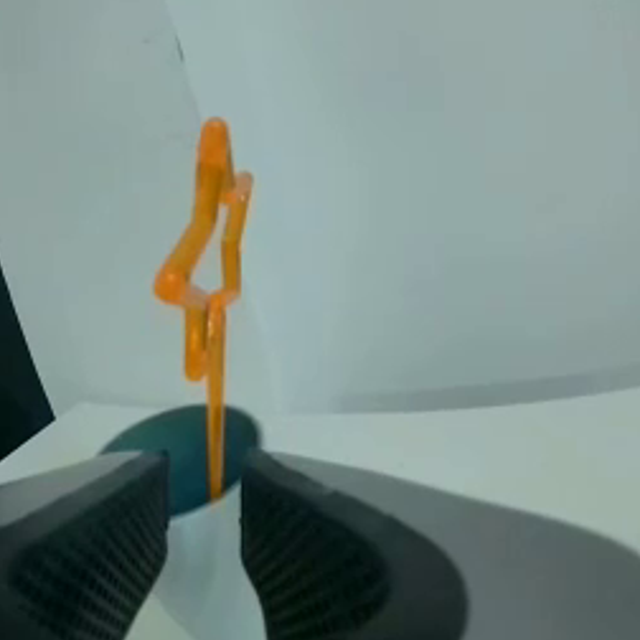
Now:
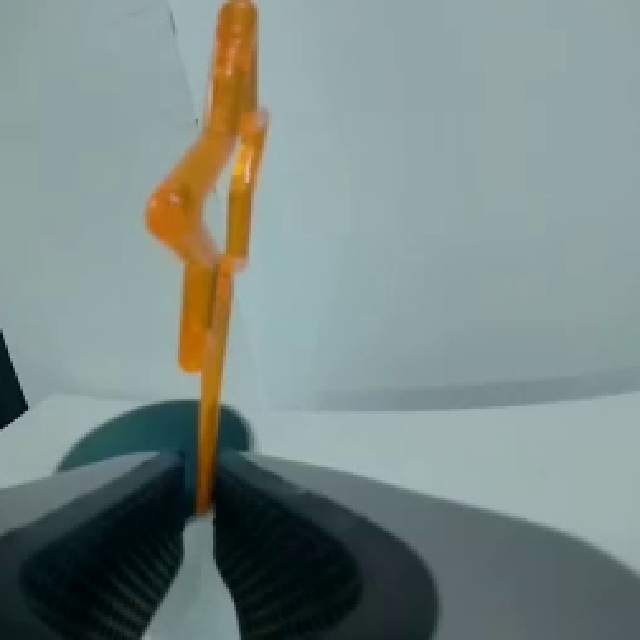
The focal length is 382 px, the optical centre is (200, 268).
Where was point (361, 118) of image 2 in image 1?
[366, 126]
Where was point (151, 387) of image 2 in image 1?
[171, 393]
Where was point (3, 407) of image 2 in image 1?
[30, 418]
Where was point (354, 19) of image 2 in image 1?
[354, 30]
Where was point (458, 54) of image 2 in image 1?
[457, 59]
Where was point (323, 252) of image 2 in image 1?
[335, 258]
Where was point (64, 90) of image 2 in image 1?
[79, 114]
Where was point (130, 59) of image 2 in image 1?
[140, 84]
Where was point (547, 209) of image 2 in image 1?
[552, 207]
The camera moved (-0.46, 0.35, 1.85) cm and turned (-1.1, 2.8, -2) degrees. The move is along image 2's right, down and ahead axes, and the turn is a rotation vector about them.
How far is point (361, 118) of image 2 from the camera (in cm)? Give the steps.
Same point in image 1: (366, 126)
Lens distortion: too large to triangulate
Depth by eye ≈ 40.3 cm
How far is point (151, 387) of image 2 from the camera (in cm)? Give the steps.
Same point in image 1: (171, 393)
Lens distortion: small
With the camera's turn undone = (171, 393) rotated by (1.1, -2.8, 2) degrees = (148, 384)
Disparity in x = 148 - 151 = -3 px, too small to triangulate
Depth by eye ≈ 41.4 cm
